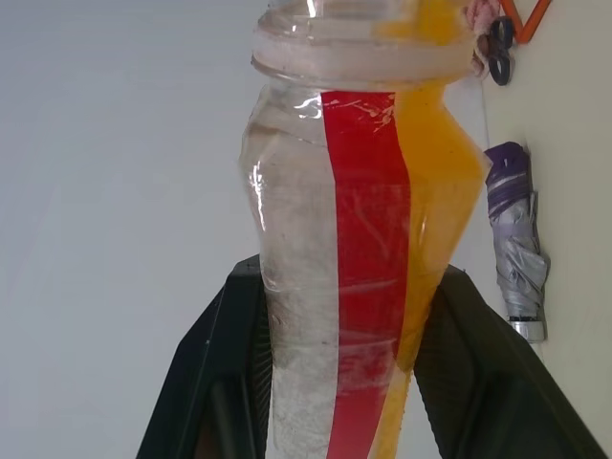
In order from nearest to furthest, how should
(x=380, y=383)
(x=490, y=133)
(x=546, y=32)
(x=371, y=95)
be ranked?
(x=371, y=95)
(x=380, y=383)
(x=546, y=32)
(x=490, y=133)

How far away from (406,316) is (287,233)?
0.03m

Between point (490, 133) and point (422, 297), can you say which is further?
point (490, 133)

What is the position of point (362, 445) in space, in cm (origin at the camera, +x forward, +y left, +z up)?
(9.6, -1.4, -5.5)

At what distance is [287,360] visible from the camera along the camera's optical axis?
81 mm

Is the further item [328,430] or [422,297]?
[328,430]

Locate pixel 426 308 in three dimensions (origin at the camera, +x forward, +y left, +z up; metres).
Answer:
(0.073, -0.023, -0.015)

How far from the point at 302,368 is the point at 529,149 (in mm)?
476

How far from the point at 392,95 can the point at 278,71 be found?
0.064ft

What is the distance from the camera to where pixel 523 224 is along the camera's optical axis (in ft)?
1.42

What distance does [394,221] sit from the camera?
6.2 centimetres

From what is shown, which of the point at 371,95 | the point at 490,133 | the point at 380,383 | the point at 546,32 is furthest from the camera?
the point at 490,133

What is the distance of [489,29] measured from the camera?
1.699ft

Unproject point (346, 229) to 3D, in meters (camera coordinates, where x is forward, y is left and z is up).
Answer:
(0.063, -0.007, 0.000)

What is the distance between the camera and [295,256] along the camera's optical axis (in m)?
0.07

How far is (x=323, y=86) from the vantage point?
0.06 metres

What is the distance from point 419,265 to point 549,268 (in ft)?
1.40

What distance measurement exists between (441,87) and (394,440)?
87 mm

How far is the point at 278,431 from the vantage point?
0.10m

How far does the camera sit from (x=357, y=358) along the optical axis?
7.7 cm

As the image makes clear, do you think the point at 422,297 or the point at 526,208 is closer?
the point at 422,297

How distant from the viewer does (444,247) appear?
0.223ft
